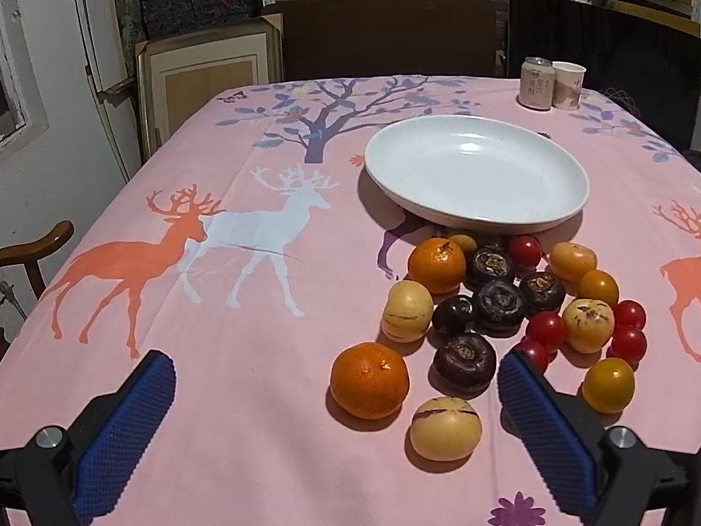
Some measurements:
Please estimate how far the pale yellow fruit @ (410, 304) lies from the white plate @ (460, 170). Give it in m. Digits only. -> 0.250
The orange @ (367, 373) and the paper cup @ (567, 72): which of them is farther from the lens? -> paper cup
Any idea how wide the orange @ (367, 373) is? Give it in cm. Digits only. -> 4.5
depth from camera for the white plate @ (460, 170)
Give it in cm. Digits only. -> 44.7
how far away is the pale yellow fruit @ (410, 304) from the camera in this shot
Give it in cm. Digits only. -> 25.6
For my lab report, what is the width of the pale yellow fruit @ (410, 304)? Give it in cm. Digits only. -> 3.2
